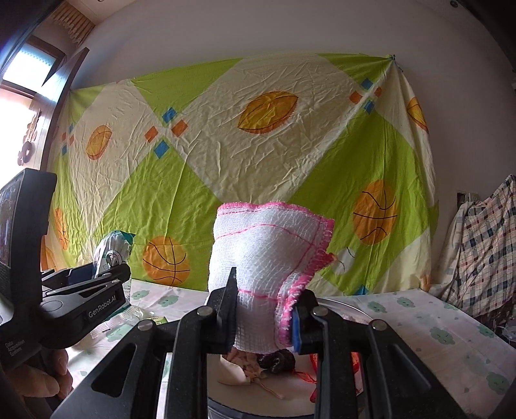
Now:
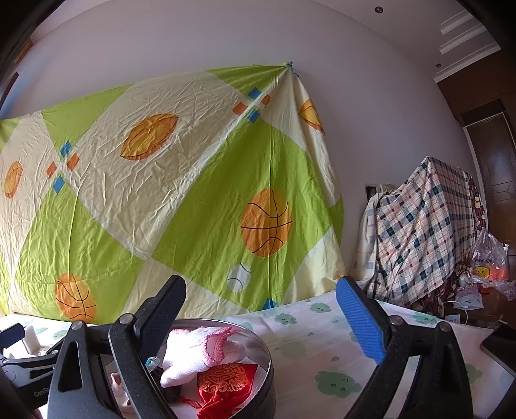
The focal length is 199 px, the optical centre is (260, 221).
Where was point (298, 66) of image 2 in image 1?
[400, 61]
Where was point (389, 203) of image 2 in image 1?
[475, 214]
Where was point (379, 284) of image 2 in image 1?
[453, 291]
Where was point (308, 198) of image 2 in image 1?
[413, 196]
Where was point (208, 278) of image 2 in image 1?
hidden
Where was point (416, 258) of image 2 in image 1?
[488, 273]
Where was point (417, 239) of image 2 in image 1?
[492, 255]
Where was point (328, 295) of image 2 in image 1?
[412, 291]
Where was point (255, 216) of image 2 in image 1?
[368, 204]
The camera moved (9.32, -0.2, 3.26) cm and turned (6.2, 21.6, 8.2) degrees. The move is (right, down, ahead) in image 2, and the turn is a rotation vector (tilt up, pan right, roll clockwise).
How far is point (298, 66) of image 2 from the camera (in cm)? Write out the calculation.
In image 1: (400, 61)
Lens distortion: too large to triangulate
Depth by eye ≈ 56.5 cm
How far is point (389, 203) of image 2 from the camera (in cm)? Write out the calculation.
In image 1: (475, 214)
Lens distortion: too large to triangulate
Depth by eye ≈ 54.1 cm
